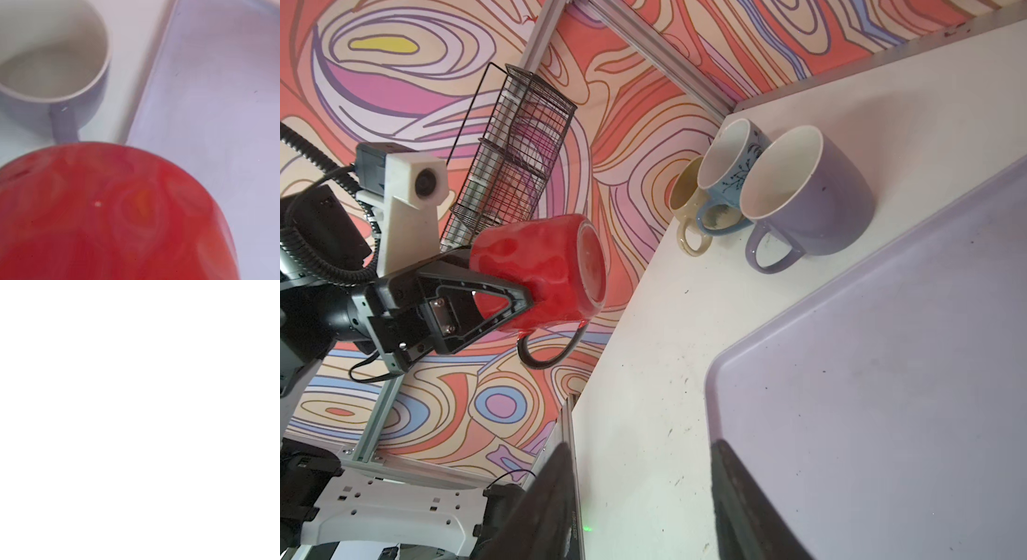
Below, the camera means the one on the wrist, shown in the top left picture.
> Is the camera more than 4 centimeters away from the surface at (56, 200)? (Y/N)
Y
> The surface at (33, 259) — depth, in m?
0.077 meters.
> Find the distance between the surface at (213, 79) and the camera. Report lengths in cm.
The surface at (213, 79) sits about 37.9 centimeters away.
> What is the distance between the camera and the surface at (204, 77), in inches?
I'd say 14.9 inches.
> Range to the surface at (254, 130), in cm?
The depth is 36.7 centimeters.
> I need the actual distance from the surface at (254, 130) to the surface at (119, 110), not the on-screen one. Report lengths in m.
It comes to 0.136 meters.
